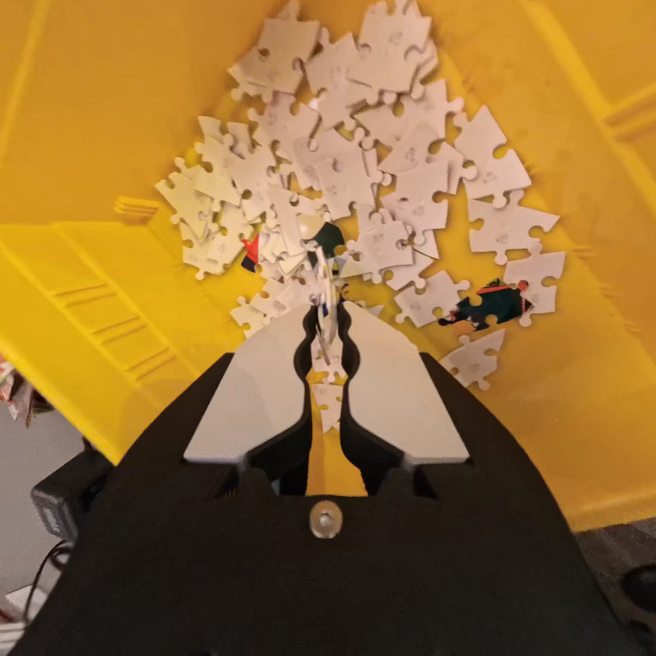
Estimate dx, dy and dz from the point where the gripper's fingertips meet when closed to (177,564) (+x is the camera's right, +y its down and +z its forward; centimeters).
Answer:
(-2.4, 4.8, -9.9)

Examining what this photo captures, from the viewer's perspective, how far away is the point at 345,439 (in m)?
0.073

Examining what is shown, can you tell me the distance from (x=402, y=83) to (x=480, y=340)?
130 mm

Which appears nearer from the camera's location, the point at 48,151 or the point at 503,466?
the point at 503,466

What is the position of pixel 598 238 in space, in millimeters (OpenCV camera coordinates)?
(113, -37, 115)

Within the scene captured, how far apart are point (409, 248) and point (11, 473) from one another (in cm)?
61.8

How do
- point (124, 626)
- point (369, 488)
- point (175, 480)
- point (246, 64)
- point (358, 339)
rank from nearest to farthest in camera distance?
point (124, 626) → point (175, 480) → point (358, 339) → point (246, 64) → point (369, 488)

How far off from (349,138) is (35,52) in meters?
0.118

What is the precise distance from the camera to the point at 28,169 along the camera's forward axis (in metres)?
0.117

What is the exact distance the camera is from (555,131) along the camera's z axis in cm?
9.8

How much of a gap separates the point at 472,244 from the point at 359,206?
0.061 metres

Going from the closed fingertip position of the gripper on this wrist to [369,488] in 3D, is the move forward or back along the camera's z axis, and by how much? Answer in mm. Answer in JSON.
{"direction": "forward", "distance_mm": 35}

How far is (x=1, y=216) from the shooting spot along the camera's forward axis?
0.410 ft

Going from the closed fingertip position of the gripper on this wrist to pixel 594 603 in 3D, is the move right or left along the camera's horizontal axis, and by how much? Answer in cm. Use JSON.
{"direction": "right", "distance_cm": 4.1}

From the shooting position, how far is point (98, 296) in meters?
0.142

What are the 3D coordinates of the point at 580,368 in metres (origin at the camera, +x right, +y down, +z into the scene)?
(0.136, 0.022, 0.148)

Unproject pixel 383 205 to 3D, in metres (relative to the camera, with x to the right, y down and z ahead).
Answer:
(0.029, -0.065, 0.145)

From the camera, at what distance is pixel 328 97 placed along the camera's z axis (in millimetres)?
134

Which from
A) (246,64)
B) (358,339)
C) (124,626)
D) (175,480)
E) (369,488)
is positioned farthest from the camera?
(369,488)

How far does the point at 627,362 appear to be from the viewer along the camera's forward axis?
0.141m

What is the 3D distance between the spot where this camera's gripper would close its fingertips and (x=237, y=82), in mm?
129

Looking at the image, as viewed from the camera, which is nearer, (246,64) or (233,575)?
(233,575)

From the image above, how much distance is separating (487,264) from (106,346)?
0.194 metres

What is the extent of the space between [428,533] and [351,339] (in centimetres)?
6.2

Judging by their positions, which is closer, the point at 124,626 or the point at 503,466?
the point at 124,626

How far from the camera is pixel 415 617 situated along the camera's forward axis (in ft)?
0.127

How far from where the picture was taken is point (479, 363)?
0.159m
